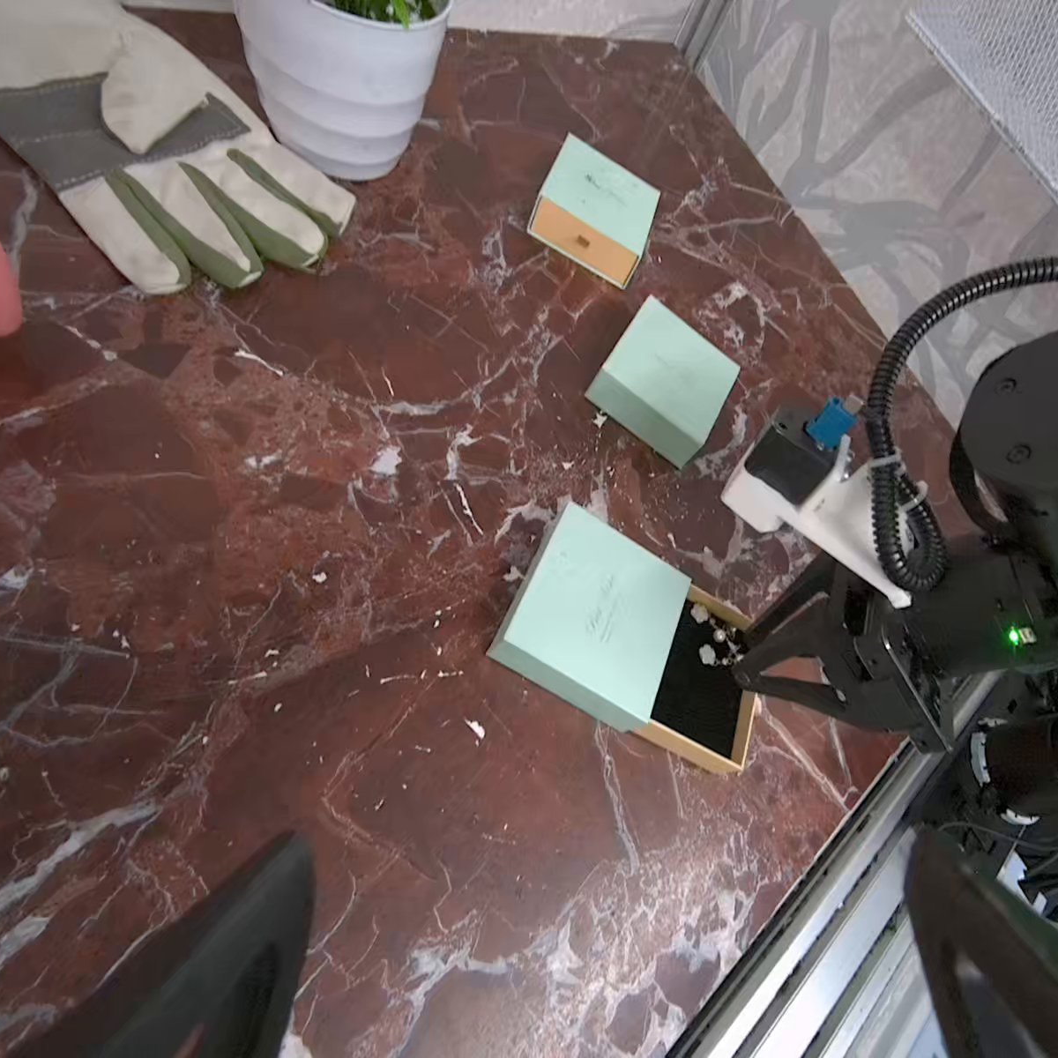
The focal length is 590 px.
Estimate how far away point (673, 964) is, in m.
0.317
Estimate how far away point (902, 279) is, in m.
0.689
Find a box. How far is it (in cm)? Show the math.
Location: (592, 218)
Endpoints: (545, 181), (647, 240)
Apparent size = √((647 - 545)² + (240 - 181)²) = 118 px
Actual size ≈ 9.2 cm
Depth = focal length × actual size / apparent size = 590 × 9.2 / 118 = 46.0 cm
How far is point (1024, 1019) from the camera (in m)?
0.069
